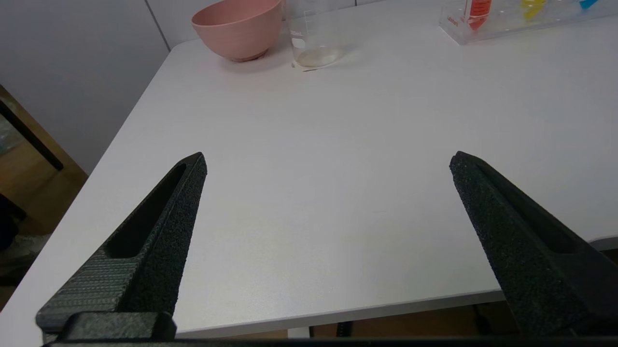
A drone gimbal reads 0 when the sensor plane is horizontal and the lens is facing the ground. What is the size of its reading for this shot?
Approx. 45°.
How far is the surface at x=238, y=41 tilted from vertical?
Approx. 22°.
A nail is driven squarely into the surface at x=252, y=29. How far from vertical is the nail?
Approx. 74°.
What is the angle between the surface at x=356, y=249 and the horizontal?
Approx. 0°.
